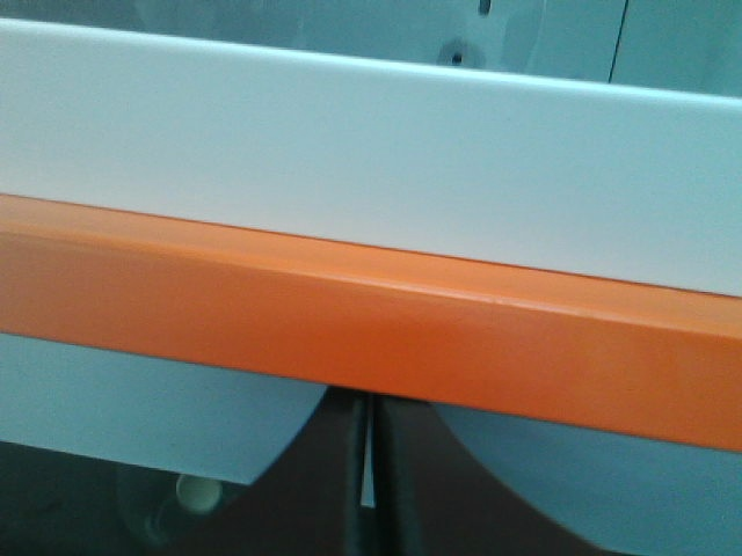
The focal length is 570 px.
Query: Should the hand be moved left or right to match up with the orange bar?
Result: right
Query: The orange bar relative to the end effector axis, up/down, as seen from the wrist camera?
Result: up 19 mm
